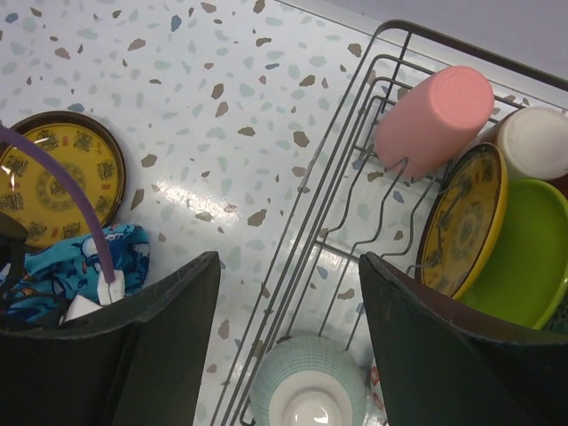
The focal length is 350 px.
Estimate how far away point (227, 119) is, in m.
0.40
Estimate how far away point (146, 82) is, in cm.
40.8
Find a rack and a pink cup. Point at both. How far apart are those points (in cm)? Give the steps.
Rack: at (328, 239), depth ≈ 38.3 cm
Pink cup: at (438, 117), depth ≈ 26.6 cm
Gap in the image plane ≈ 12.3 cm
Depth gap = 38.3 - 26.6 = 11.7 cm
Distance = sqrt(gap in the image plane^2 + depth gap^2) = sqrt(12.3^2 + 11.7^2) = 17.0 cm
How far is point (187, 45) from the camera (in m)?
0.41
